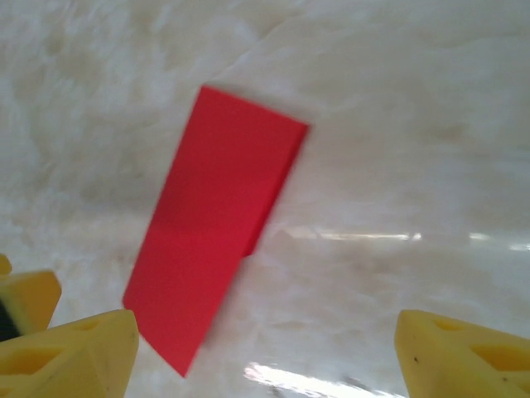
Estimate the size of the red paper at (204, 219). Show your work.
True span ≈ 20.3 cm
Endpoints: (149, 343), (256, 104)
Span in pixels = sqrt((256 - 149)^2 + (343 - 104)^2) = 262 px
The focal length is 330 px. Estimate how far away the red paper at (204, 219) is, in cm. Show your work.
Distance from the camera = focal length * true span / span in pixels = 330 * 20.3 / 262 = 25.6 cm
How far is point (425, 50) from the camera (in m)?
0.182
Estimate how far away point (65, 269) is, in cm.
31.4
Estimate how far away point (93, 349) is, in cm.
7.2
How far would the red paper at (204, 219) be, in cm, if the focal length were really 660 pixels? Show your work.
Distance from the camera = focal length * true span / span in pixels = 660 * 20.3 / 262 = 51.1 cm
